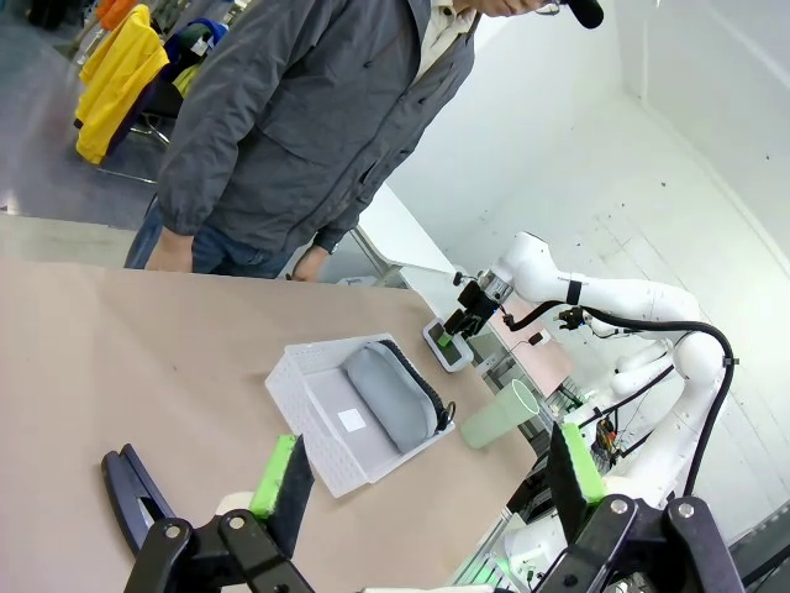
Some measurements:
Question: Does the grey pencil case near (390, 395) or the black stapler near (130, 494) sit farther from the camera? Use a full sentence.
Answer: Comparing how far the grey pencil case near (390, 395) and the black stapler near (130, 494) are from the camera, the farther is the grey pencil case.

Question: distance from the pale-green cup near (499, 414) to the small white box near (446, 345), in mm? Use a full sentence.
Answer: The real-world distance between the pale-green cup near (499, 414) and the small white box near (446, 345) is approximately 250 mm.

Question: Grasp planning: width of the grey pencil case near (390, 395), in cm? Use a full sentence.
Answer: The true width of the grey pencil case near (390, 395) is 9.9 cm.

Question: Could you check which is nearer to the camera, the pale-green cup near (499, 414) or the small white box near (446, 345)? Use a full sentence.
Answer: The pale-green cup near (499, 414) and the small white box near (446, 345) differ in depth, and the closer of them is the pale-green cup.

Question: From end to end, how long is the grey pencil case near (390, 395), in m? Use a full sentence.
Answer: The longest side of the grey pencil case near (390, 395) is approximately 0.189 m.

